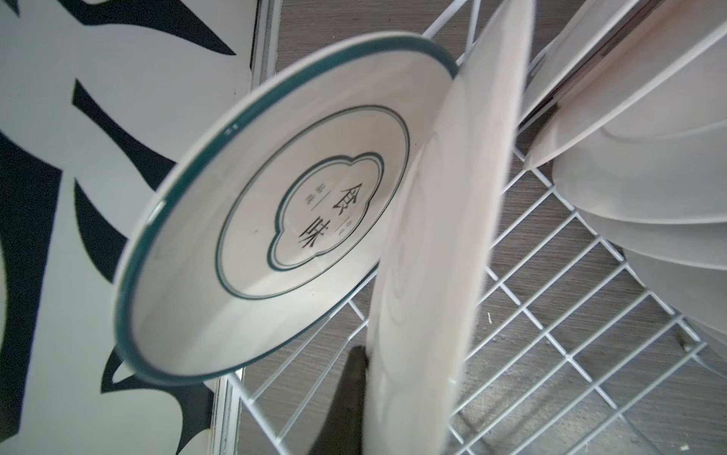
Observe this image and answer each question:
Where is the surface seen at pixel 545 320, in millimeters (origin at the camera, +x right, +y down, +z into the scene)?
(153, 83, 222)

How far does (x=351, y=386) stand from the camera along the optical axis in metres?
0.074

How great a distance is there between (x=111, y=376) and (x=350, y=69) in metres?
0.307

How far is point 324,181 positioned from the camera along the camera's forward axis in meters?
0.116

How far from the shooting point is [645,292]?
0.207 m

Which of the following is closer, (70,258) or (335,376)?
(70,258)

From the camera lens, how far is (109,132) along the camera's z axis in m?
0.196

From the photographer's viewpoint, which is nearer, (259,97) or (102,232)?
(259,97)

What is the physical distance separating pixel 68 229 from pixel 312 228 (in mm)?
188

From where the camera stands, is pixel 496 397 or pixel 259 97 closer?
pixel 259 97

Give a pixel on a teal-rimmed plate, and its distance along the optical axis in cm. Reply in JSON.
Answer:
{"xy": [275, 221], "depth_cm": 11.1}

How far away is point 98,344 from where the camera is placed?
0.204m

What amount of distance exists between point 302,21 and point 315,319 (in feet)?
0.945

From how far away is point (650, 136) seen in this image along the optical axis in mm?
136

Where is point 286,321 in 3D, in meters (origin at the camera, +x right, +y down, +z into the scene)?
(-0.058, 0.066, 0.173)

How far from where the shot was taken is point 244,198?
8.7 cm

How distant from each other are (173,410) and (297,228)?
0.303 metres

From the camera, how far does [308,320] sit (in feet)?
0.636
